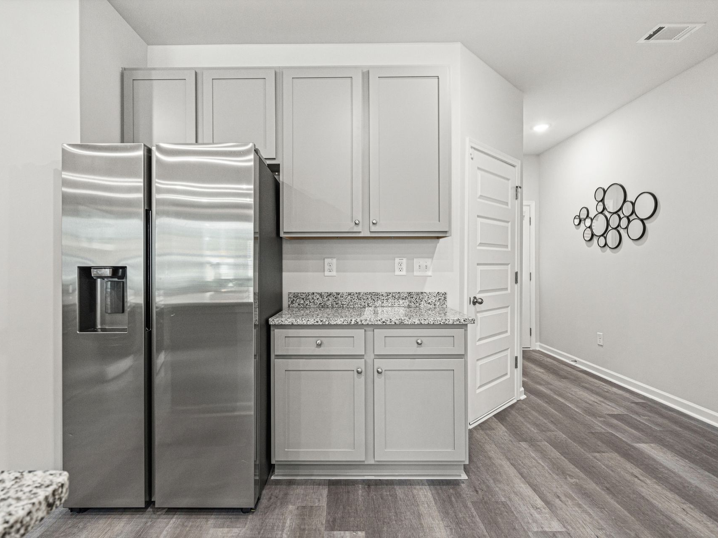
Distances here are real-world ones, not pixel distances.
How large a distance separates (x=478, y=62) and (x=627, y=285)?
8.45 feet

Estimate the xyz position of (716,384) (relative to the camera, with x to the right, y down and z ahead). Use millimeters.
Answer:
(2654, 861, 3011)

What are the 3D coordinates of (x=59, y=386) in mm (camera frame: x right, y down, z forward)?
(-1563, 615, 1998)

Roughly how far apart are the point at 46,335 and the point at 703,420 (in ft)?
14.6

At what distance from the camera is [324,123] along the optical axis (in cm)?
248

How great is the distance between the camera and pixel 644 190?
373 centimetres

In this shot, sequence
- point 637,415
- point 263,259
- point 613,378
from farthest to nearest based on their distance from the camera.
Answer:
1. point 613,378
2. point 637,415
3. point 263,259

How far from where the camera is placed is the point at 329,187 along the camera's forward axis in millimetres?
2487

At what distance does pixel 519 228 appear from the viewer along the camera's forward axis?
361 centimetres

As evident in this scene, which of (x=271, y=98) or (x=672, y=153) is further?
(x=672, y=153)

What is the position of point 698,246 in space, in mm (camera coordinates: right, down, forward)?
(2663, -177, 3185)

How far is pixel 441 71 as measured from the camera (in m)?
2.49

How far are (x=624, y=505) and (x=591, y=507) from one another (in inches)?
6.8

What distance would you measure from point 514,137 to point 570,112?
116cm

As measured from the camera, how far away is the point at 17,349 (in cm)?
196

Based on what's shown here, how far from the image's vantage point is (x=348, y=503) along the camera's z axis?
78.1 inches

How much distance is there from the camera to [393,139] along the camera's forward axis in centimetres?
250

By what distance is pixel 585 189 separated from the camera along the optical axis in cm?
457

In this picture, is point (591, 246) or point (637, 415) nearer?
point (637, 415)

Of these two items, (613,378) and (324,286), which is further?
(613,378)

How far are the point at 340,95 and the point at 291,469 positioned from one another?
89.1 inches

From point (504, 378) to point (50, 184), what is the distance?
3.45 m

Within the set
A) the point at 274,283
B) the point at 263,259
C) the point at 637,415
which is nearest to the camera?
the point at 263,259
